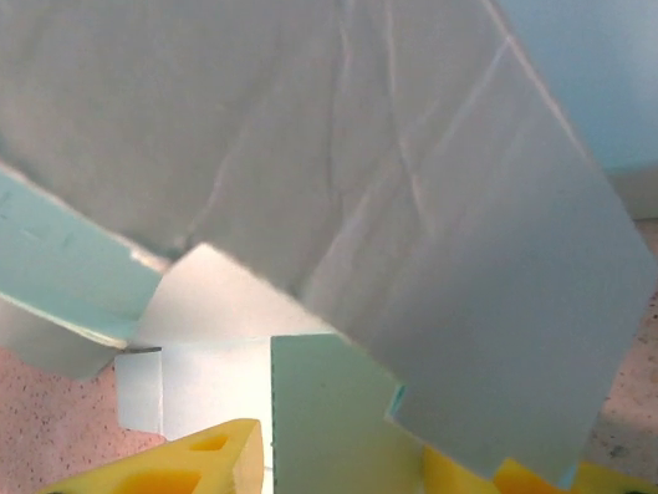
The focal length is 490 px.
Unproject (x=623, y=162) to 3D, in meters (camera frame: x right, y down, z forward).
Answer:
(0.072, -0.021, 0.118)

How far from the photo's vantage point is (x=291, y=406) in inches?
3.30

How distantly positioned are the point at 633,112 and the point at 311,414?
10.6 centimetres

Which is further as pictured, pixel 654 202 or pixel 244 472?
pixel 654 202

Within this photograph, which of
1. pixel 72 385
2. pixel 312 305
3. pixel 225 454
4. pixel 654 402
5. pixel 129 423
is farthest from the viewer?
pixel 72 385

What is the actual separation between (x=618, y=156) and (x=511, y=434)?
0.289 ft

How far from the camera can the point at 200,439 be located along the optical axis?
0.080 metres

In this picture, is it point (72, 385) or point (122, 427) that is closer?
point (122, 427)

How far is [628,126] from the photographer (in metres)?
0.120

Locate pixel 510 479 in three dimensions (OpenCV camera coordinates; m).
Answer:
(0.026, 0.034, 0.069)

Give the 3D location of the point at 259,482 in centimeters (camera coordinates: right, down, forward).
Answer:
(-1.3, 4.4, 9.0)

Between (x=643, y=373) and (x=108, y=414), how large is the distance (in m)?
0.238

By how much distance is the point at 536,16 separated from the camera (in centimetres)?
13.9

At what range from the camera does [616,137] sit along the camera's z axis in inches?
4.76

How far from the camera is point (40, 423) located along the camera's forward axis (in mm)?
292

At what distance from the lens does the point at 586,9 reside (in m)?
0.131

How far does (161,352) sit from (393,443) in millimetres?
151

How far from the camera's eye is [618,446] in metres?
0.111

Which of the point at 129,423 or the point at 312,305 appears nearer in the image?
the point at 312,305

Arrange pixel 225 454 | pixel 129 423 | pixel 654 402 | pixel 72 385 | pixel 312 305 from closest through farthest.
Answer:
pixel 312 305 → pixel 225 454 → pixel 654 402 → pixel 129 423 → pixel 72 385

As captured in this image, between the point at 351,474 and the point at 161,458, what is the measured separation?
0.114 feet

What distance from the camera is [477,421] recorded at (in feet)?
0.195

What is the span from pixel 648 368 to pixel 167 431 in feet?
0.592
